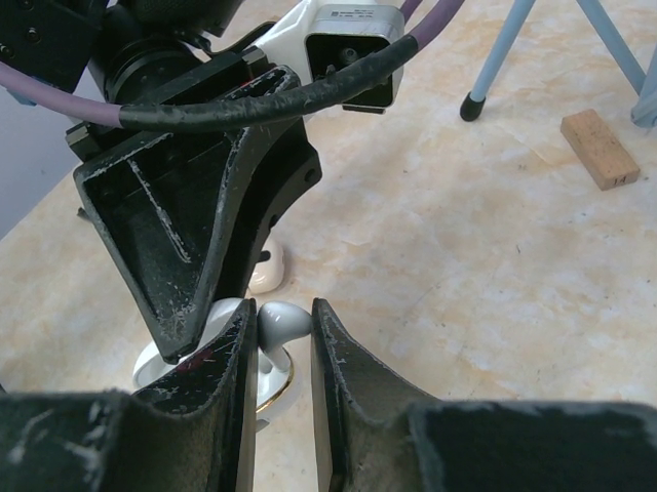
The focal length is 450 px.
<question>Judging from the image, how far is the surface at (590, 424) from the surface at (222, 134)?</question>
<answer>I get 6.7 inches.</answer>
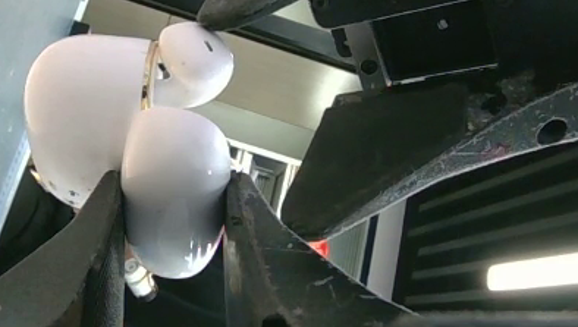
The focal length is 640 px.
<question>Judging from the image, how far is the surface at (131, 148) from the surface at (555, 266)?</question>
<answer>I get 136.3 inches.</answer>
